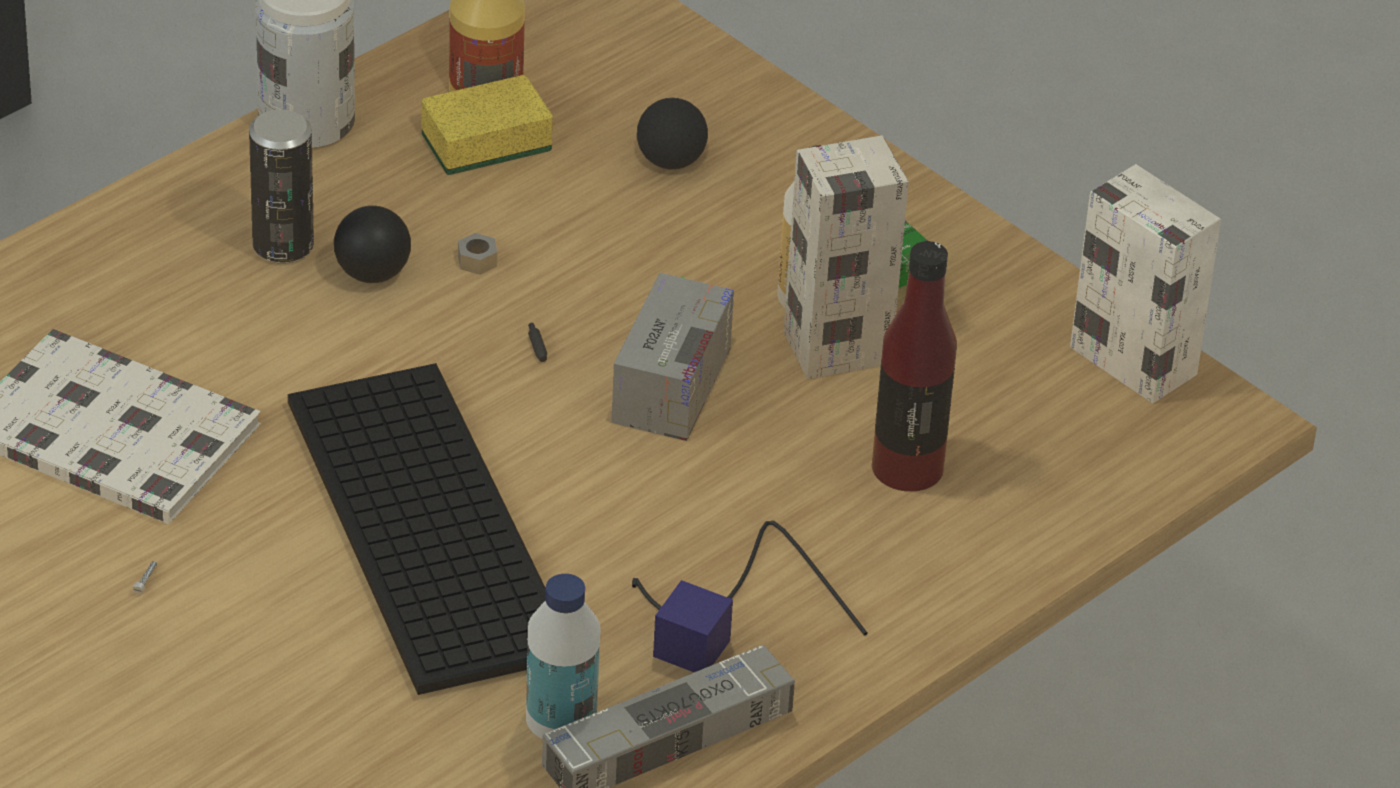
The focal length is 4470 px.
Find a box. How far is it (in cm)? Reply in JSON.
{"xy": [844, 255], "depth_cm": 370.2}
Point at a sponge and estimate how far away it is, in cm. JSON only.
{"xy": [486, 124], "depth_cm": 396.0}
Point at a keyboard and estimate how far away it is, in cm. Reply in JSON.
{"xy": [424, 524], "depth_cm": 360.7}
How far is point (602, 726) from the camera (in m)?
3.421
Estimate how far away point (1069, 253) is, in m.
5.087
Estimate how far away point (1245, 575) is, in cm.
470.2
